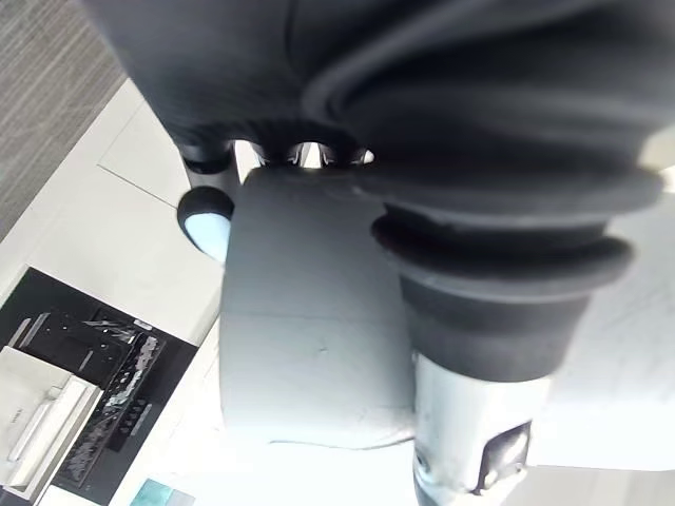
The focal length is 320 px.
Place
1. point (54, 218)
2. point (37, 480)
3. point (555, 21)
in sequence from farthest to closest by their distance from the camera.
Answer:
point (54, 218)
point (37, 480)
point (555, 21)

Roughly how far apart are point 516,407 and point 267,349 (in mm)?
57

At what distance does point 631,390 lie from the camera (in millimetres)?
80

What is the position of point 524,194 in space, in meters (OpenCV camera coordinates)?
(0.027, -0.010, 0.047)

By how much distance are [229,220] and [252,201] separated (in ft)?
0.081

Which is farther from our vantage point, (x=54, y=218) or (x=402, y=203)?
(x=54, y=218)

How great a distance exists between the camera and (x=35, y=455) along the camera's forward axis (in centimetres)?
73.5

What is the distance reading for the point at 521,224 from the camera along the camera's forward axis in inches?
1.95

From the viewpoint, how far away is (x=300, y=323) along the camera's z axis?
0.257 feet

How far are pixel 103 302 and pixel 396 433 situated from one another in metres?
1.296

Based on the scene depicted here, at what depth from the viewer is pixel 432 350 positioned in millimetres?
66

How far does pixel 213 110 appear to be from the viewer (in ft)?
0.238

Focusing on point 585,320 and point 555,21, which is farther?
point 585,320

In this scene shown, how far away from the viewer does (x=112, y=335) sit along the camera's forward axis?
1.059 metres

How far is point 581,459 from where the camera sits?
9.0 centimetres

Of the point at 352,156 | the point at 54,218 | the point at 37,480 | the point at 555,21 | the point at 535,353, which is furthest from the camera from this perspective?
the point at 54,218

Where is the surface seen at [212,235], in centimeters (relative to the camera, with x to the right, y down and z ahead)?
(-4.7, -1.0, 11.1)

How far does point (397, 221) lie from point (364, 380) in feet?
0.132

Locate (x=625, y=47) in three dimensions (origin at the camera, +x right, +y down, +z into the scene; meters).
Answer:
(0.033, -0.026, 0.037)

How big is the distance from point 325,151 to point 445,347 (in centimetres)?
6.5

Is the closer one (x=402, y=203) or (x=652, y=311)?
(x=402, y=203)

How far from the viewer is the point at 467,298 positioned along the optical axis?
0.057 m
